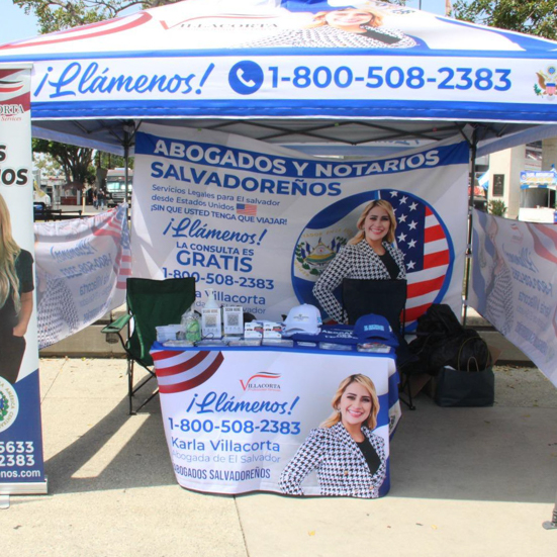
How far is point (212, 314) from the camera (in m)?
3.820
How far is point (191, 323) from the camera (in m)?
3.760
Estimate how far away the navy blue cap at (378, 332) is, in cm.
392.8
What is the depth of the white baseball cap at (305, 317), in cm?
392.8
